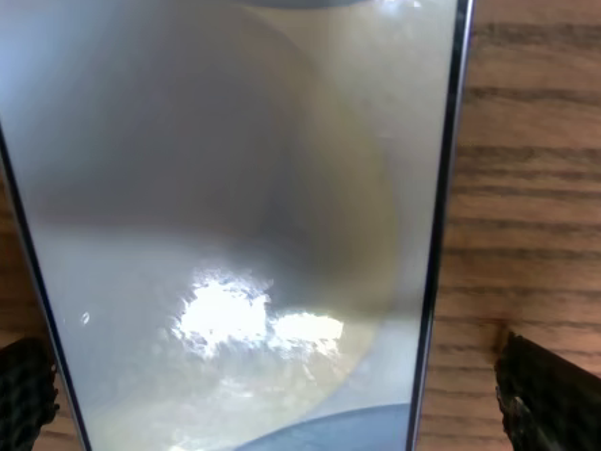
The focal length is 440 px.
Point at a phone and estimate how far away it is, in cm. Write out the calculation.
Position in the image: (237, 167)
Edge pixels: (15, 207), (444, 207)
Size in pixels = 444 - 15 = 429 px
Actual size ≈ 8.3 cm
Distance from the camera = focal length × actual size / size in pixels = 440 × 8.3 / 429 = 8.5 cm
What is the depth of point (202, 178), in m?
0.081
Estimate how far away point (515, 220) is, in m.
0.087
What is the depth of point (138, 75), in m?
0.074
